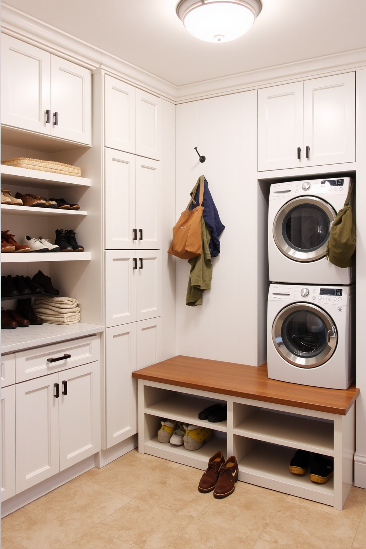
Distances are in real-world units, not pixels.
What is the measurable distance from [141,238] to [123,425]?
50.4 inches

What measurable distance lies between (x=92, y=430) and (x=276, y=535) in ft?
4.03

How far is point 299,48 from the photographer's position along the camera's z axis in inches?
104

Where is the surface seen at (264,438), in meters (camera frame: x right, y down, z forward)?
(0.48, 0.96, 2.58)

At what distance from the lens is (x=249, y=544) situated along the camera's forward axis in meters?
2.07

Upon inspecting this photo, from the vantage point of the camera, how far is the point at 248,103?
3088 millimetres

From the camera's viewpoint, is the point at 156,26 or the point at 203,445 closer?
the point at 156,26

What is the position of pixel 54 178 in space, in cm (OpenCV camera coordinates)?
(-76, -57, 261)

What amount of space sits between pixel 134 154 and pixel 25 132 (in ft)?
2.61

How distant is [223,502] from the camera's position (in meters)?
2.43

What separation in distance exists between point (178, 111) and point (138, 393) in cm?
215

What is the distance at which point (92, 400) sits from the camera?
2.75m

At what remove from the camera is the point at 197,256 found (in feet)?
10.5

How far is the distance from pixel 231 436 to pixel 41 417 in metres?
1.13

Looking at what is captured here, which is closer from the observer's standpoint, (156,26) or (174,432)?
(156,26)

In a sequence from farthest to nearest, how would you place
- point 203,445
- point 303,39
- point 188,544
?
point 203,445, point 303,39, point 188,544

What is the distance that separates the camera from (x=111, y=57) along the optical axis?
8.99ft

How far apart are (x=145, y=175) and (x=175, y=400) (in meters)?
1.68

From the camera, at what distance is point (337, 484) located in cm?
234

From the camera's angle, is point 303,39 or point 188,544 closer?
point 188,544

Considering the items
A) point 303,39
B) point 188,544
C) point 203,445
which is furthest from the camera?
point 203,445

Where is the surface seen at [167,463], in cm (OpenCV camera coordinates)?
(-10, 125, 288)

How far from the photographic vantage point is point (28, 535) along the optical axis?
2115mm
